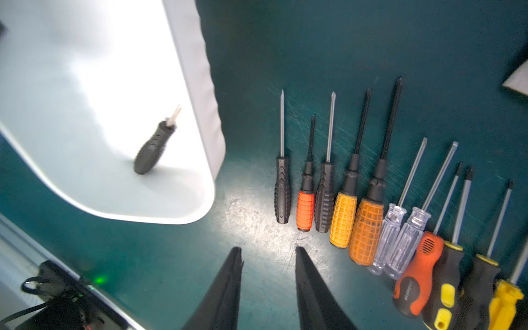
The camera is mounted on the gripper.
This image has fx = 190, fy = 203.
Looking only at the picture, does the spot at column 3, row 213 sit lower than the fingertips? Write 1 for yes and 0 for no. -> 0.
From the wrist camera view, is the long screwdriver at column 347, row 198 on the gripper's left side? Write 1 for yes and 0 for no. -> 0
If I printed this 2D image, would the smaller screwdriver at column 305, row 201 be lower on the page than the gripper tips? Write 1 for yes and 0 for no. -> 0.
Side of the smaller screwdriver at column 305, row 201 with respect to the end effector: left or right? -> Right, that's it.
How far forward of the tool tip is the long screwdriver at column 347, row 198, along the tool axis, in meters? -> Still 0.094 m.
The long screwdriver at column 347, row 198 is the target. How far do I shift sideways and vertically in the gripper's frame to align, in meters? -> In the gripper frame, pointing the fingers straight at the long screwdriver at column 347, row 198 calls for a shift of 0.082 m right and 0.031 m down.
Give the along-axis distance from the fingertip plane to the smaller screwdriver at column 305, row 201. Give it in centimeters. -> Around 10.3 cm forward.
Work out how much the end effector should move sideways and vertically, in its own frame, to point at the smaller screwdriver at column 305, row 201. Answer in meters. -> Move the gripper 0.041 m right and 0.041 m down.
